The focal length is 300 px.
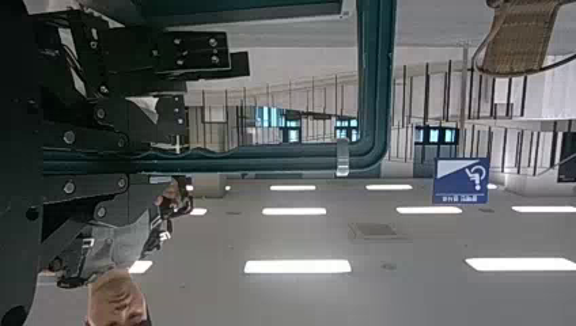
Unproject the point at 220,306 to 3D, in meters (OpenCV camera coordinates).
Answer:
(-0.652, 1.325, 2.772)

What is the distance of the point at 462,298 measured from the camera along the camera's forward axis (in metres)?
2.785

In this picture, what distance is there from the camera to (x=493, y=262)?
3.387 m

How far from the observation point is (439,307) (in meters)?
2.664

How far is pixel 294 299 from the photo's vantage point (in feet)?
9.356

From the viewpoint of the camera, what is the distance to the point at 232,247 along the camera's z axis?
396.9 centimetres

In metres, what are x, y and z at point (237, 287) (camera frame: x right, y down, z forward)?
(-0.549, 1.260, 3.057)

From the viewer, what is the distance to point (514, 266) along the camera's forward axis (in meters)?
3.288

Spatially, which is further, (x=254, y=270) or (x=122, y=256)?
(x=254, y=270)

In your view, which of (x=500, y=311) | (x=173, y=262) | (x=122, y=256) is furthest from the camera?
(x=173, y=262)

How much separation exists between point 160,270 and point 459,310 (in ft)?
10.239

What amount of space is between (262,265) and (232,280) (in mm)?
411

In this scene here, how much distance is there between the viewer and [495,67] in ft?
5.444

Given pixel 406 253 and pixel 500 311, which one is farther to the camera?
pixel 406 253

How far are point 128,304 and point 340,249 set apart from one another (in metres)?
3.163

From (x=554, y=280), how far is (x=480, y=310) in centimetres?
113.5

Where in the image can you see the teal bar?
[367, 82]

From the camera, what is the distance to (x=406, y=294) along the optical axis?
9.412 ft
